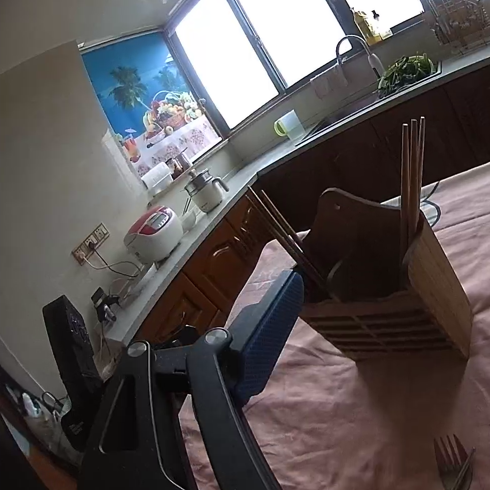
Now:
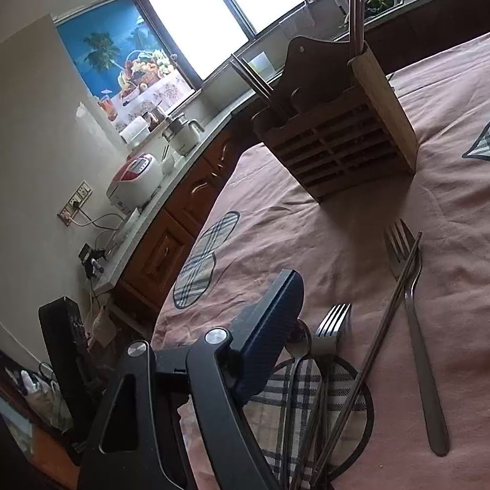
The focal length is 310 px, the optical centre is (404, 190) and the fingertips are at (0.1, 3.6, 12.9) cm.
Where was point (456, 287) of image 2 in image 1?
out of view
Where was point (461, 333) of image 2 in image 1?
out of view
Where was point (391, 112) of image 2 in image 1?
[448, 299]
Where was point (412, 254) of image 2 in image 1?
[463, 472]
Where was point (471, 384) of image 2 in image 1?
out of view
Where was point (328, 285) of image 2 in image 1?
[371, 474]
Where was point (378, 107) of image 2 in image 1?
[435, 308]
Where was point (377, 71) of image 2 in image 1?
[434, 252]
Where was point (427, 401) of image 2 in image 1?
out of view
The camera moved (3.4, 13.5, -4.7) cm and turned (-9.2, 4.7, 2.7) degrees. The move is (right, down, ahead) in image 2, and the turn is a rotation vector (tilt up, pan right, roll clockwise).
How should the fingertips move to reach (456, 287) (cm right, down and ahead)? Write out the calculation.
Same point in image 1: out of view, so can't triangulate
Depth: about 20.8 cm
Right of the camera: about 3.6 cm
Down from the camera: about 6.9 cm
Offset = (right, down, depth) - fingertips = (3.6, 6.9, 20.8) - (0.1, 3.6, 12.9) = (3.5, 3.3, 7.9) cm
Between the fingers? no
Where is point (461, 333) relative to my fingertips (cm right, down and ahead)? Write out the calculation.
Same point in image 1: out of view, so can't triangulate
Depth: about 17.9 cm
Right of the camera: about 3.6 cm
Down from the camera: about 9.1 cm
Offset = (right, down, depth) - fingertips = (3.6, 9.1, 17.9) - (0.1, 3.6, 12.9) = (3.5, 5.5, 5.0) cm
Between the fingers? no
